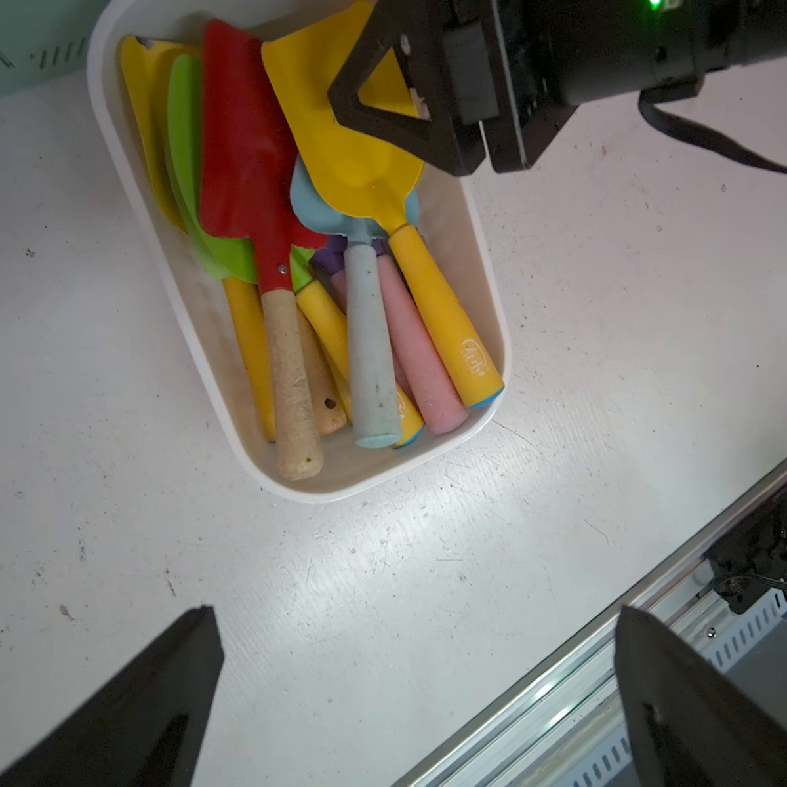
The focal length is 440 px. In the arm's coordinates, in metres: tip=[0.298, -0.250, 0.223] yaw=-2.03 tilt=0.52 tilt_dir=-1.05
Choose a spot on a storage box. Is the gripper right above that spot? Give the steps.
Storage box: pixel (356, 468)
Going straight down, the gripper lands at: (329, 473)
Error right in the picture ≈ 0.015 m
Error up in the picture ≈ 0.001 m
Picture right, in the arm's axes = (cos(yaw), sin(yaw)) = (cos(-2.03), sin(-2.03)) = (-0.443, -0.896)
Picture up, in the arm's axes = (-sin(yaw), cos(yaw)) = (0.896, -0.443)
Move = error right × picture right + error up × picture up = 0.015 × (-0.443, -0.896) + 0.001 × (0.896, -0.443) = (-0.006, -0.014) m
Goal = tip + move = (0.298, -0.250) + (-0.006, -0.014) = (0.292, -0.264) m
Distance to move = √((-0.006)² + (-0.014)²) = 0.015 m
Lined up (within 0.02 m)? 0.015 < 0.02, so yes
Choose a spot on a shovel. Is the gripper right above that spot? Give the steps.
Shovel: pixel (247, 143)
Going straight down, the gripper lands at: (329, 473)
Error right in the picture ≈ -0.038 m
Error up in the picture ≈ 0.158 m
Picture right, in the arm's axes = (cos(yaw), sin(yaw)) = (cos(-2.03), sin(-2.03)) = (-0.443, -0.896)
Picture up, in the arm's axes = (-sin(yaw), cos(yaw)) = (0.896, -0.443)
Move = error right × picture right + error up × picture up = -0.038 × (-0.443, -0.896) + 0.158 × (0.896, -0.443) = (0.158, -0.036) m
Goal = tip + move = (0.298, -0.250) + (0.158, -0.036) = (0.456, -0.286) m
Distance to move = √(0.158² + (-0.036)²) = 0.162 m
Lined up (within 0.02 m)? 0.162 ≥ 0.02, so no
